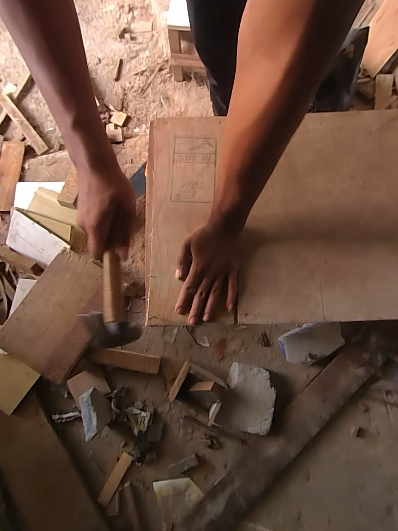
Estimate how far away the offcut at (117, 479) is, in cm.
86.2
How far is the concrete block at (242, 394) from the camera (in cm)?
85.8
